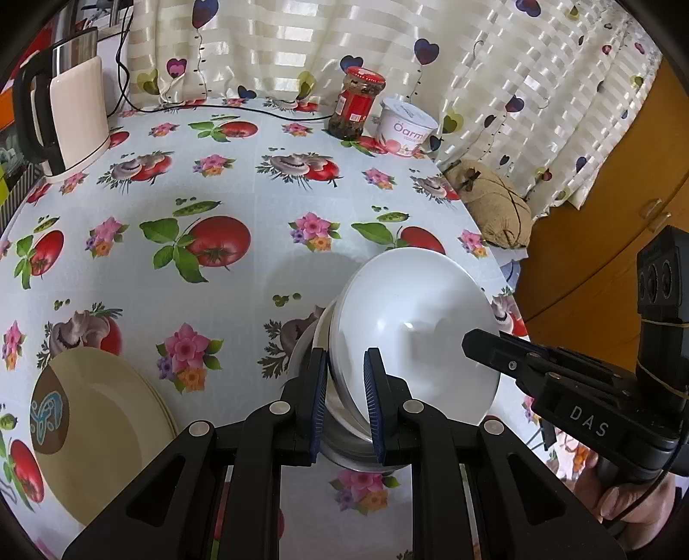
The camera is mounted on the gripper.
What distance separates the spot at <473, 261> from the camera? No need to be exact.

It's 0.35 m away.

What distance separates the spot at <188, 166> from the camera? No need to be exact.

It's 0.28 m away.

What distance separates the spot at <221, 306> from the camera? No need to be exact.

It's 0.21 m away.

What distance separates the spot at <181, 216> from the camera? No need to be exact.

It's 0.24 m away.

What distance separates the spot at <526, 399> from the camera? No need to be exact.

It's 0.26 m away.

